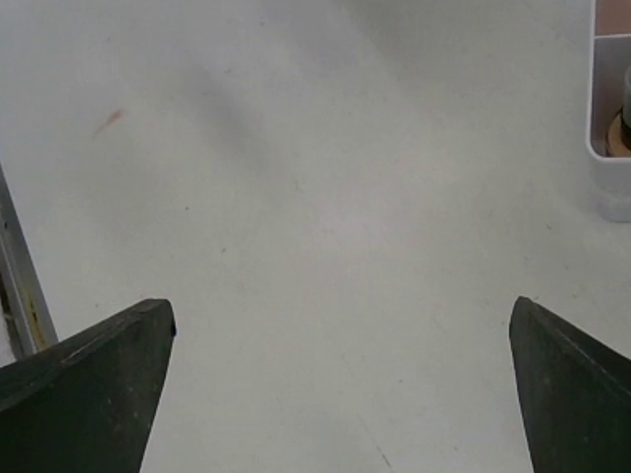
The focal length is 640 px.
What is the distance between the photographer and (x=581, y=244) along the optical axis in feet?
1.06

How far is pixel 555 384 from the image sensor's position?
11.4 centimetres

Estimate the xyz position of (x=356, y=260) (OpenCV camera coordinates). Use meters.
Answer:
(0.025, 0.014, 0.376)

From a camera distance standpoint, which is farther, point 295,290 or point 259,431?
point 295,290

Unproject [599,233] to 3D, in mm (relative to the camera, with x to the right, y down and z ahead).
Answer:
(148, -2, 321)

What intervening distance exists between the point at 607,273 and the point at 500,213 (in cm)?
6.6

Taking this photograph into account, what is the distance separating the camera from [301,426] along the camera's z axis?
13.86 inches

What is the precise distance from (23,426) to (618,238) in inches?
11.82

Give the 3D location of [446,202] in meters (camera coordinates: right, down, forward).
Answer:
(0.076, -0.020, 0.365)

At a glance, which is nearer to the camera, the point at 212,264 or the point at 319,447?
the point at 319,447

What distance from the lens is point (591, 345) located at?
0.360 feet

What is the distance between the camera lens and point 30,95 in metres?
0.58

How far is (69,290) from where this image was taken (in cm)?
46.6

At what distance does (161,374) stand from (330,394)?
0.22 m

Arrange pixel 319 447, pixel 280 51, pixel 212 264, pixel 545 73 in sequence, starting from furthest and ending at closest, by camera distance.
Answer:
1. pixel 280 51
2. pixel 212 264
3. pixel 545 73
4. pixel 319 447

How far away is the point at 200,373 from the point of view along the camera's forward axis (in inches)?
15.47

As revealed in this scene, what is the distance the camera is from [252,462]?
1.170 ft

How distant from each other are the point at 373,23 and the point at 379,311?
207 millimetres

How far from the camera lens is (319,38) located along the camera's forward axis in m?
0.46

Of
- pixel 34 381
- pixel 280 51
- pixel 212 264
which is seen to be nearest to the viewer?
pixel 34 381

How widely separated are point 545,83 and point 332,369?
0.681ft

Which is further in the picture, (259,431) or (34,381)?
(259,431)

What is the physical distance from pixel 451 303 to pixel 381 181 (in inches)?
3.58
